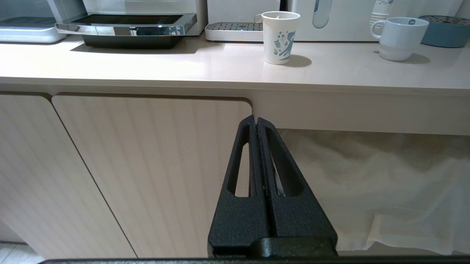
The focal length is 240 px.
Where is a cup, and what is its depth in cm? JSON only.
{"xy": [404, 31], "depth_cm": 47.6}
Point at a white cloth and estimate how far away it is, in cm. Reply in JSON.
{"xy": [387, 179], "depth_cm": 70.6}
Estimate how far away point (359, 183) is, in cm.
72.4
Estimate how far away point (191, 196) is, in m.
0.64
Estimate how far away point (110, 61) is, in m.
0.52
